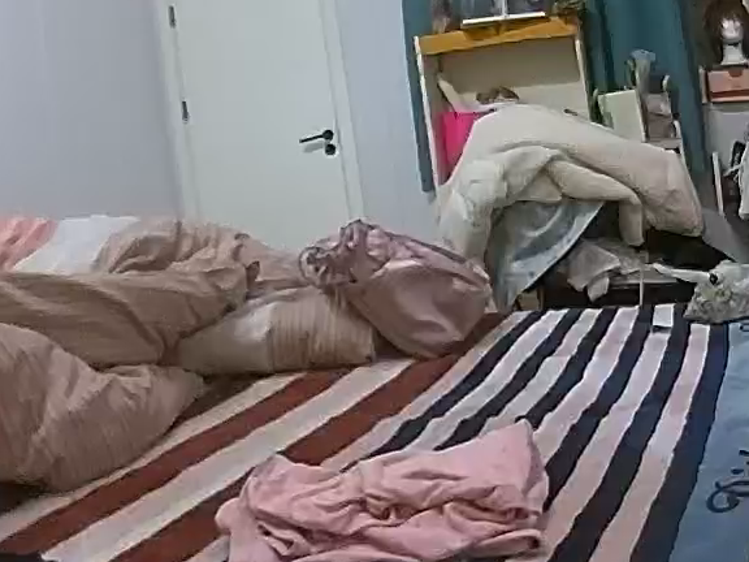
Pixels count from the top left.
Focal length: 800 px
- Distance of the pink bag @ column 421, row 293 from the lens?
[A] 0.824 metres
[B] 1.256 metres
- B
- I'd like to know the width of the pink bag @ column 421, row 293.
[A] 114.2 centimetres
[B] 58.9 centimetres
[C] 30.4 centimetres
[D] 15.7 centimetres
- D
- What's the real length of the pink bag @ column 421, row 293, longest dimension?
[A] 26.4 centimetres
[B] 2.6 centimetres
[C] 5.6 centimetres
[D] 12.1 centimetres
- A
